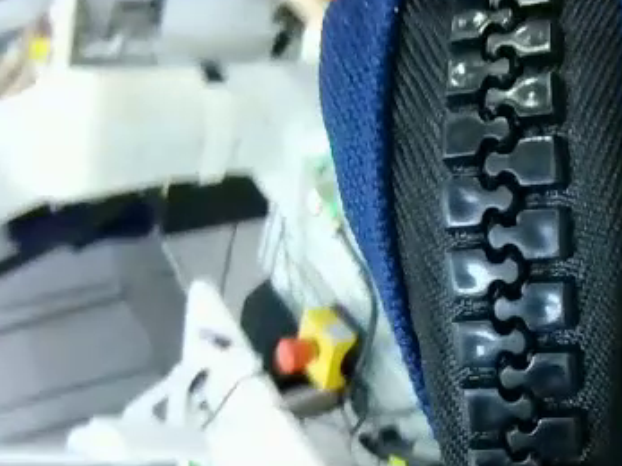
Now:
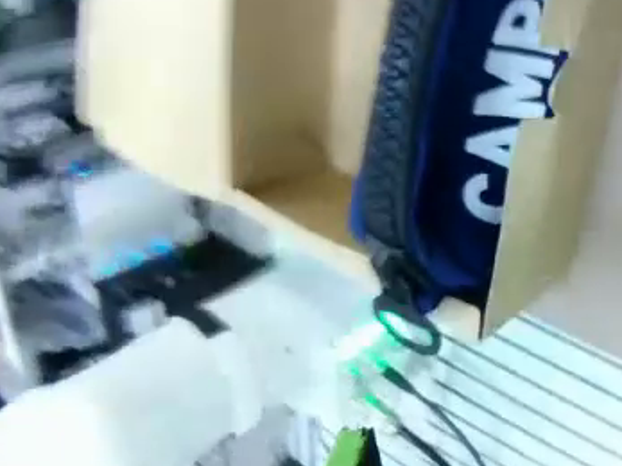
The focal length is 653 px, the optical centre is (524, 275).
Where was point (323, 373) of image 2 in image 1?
[291, 152]
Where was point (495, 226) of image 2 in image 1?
out of view
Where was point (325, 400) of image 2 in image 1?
[288, 184]
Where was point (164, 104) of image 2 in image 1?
out of view
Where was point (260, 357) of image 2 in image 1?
[245, 118]
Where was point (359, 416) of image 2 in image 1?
[314, 213]
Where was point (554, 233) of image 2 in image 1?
hidden
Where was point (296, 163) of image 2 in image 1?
out of view
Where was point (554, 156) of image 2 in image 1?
out of view
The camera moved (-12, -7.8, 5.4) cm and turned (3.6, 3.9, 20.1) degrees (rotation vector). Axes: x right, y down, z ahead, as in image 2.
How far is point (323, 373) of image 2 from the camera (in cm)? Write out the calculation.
Same point in image 1: (291, 152)
Lens distortion: too large to triangulate
Estimated depth ≈ 57.9 cm
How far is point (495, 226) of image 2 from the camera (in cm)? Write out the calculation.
Same point in image 1: out of view, so can't triangulate
Estimated depth ≈ 29.3 cm
